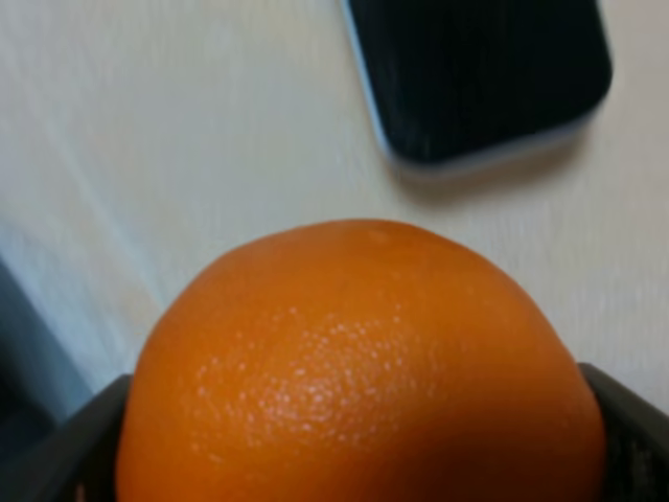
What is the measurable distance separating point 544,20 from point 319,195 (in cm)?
7.6

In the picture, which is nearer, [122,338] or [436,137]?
[436,137]

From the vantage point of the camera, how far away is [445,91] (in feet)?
0.565

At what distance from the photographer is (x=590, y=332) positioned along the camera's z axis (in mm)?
183

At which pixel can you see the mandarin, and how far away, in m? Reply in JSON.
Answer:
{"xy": [355, 366], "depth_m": 0.078}

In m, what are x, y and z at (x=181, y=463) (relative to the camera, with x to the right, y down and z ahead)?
(-0.019, 0.026, 0.078)

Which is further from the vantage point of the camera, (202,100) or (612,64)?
(202,100)

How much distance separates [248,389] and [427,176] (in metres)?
0.118

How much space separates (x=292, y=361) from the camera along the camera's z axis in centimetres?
7.8

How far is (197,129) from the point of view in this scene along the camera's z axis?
0.191m

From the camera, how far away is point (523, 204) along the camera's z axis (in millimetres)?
179

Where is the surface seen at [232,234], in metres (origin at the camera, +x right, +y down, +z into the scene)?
(-0.032, -0.005, 0.195)

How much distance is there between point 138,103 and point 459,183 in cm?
9.8

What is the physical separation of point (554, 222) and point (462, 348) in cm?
11.0

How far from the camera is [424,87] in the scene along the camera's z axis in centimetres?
17.3

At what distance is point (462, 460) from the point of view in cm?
7.7

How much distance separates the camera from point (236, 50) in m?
0.185

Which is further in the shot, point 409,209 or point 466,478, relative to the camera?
point 409,209
